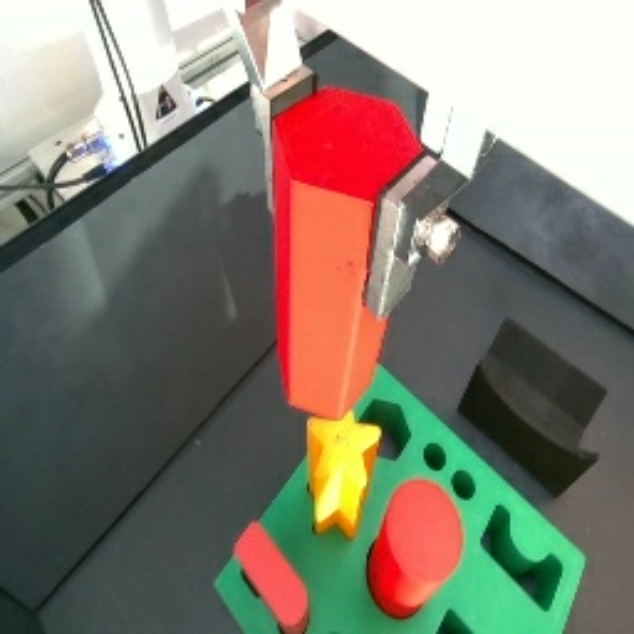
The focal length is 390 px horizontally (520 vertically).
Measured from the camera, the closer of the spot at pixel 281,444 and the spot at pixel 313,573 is the spot at pixel 313,573.
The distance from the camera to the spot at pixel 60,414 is 36.8 cm.
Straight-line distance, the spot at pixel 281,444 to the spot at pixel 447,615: 20.4 cm.
